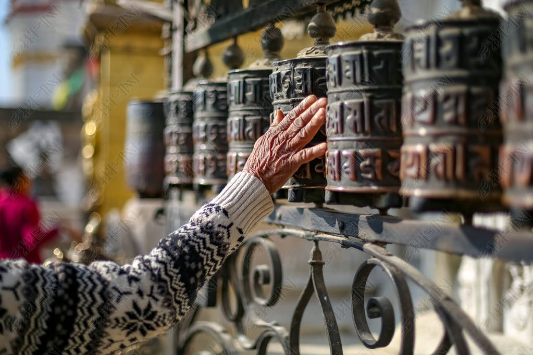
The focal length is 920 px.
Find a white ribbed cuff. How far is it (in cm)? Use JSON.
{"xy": [246, 201], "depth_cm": 143.5}
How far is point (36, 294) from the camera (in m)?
1.296
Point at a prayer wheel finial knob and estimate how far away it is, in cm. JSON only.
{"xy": [322, 26], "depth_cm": 143.7}
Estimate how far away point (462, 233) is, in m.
1.145
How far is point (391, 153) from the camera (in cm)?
124.1
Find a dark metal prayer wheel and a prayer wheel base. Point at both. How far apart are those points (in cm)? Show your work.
Dark metal prayer wheel: at (298, 89), depth ≈ 141.1 cm
Prayer wheel base: at (365, 199), depth ≈ 128.3 cm
Difference in the image plane ≈ 18.9 cm
Depth difference = 141.1 - 128.3 = 12.8 cm
Total distance = sqrt(difference in the image plane^2 + depth difference^2) = sqrt(18.9^2 + 12.8^2) = 22.8 cm
